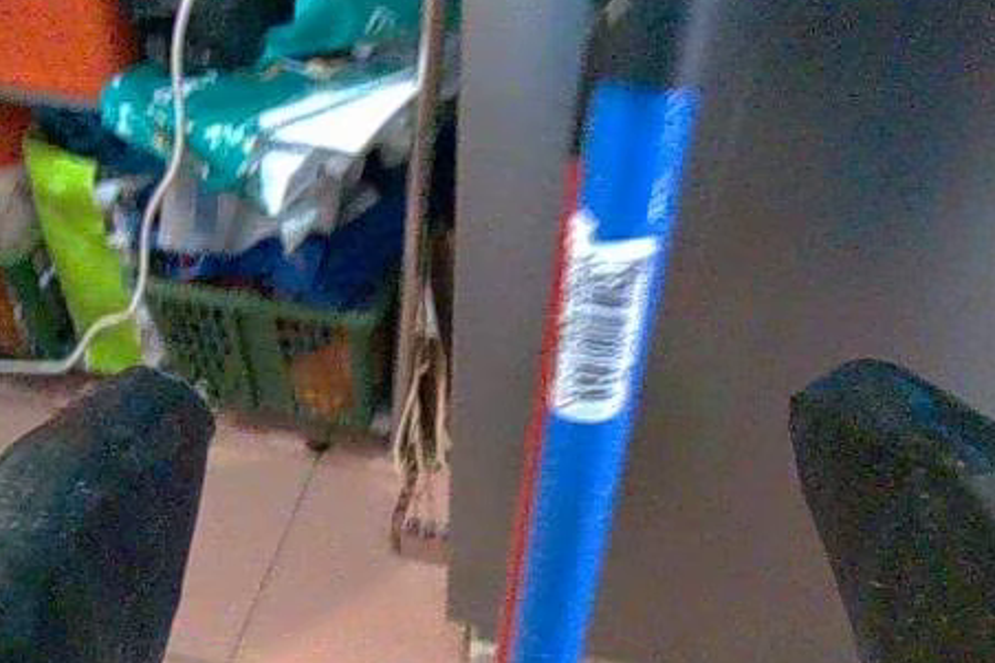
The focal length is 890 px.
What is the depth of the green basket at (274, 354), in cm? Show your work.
True span ≈ 26.6 cm
Edge pixels: (168, 351), (388, 358)
Span in pixels = √((388 - 168)² + (358 - 351)²) = 220 px
Depth = focal length · true span / span in pixels = 890 · 26.6 / 220 = 107.6 cm
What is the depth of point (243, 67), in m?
0.828
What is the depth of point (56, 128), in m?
0.966
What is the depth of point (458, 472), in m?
0.716
